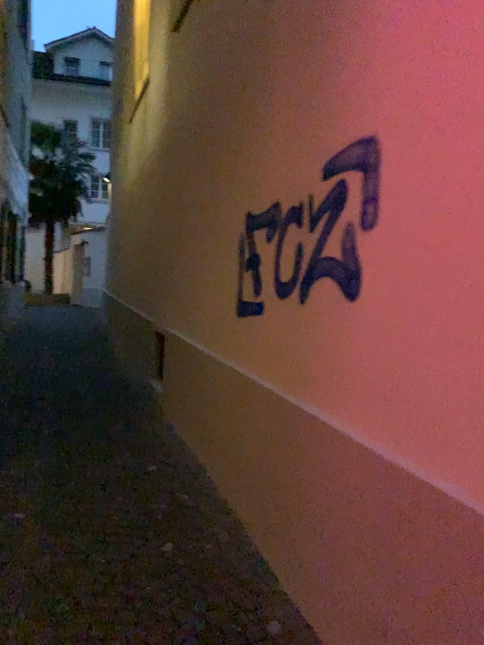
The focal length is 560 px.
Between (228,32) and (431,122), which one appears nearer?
(431,122)

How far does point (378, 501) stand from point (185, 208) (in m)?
3.28

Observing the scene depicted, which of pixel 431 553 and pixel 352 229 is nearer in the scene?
pixel 431 553

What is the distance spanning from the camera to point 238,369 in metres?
3.05

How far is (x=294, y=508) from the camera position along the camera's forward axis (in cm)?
230

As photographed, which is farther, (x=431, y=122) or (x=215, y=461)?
(x=215, y=461)

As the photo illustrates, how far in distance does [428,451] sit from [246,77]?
243 centimetres

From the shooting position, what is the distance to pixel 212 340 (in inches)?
144

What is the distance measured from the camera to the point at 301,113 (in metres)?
2.42

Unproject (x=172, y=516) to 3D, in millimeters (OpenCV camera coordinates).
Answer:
(-364, 1026, 2978)

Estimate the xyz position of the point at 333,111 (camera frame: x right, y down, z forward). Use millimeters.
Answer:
(351, -809, 2131)

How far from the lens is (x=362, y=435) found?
187cm

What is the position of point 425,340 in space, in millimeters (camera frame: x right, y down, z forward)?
(512, 50, 1563)

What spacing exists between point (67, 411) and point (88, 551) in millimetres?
2371

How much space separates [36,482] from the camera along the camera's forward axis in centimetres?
340

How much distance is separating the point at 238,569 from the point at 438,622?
1224 mm

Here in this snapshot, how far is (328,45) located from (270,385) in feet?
4.82

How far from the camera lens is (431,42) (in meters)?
1.55

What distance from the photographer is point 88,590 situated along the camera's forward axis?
233 cm

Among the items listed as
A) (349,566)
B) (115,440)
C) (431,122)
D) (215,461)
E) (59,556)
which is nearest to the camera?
(431,122)

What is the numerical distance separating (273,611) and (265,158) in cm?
207

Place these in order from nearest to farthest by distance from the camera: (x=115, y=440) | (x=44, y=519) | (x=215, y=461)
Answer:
(x=44, y=519)
(x=215, y=461)
(x=115, y=440)

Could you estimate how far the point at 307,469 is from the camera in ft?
7.21
